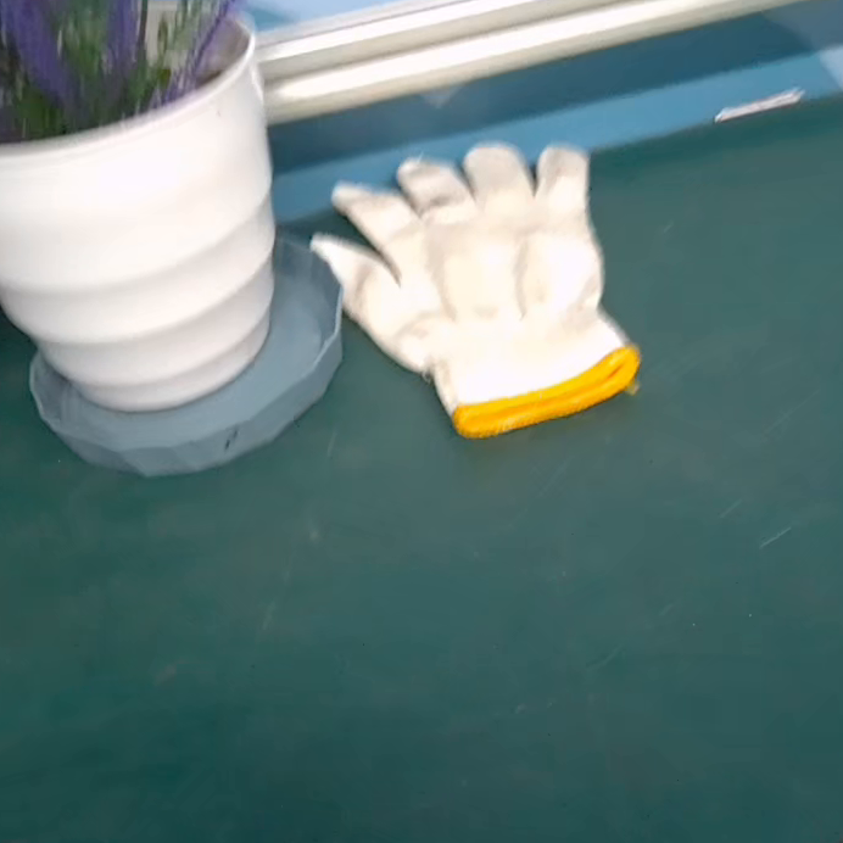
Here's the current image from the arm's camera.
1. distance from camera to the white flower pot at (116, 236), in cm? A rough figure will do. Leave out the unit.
25
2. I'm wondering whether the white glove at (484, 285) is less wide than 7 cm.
No.
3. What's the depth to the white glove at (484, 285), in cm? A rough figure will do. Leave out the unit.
33
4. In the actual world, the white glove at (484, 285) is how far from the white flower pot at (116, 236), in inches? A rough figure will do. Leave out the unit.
5
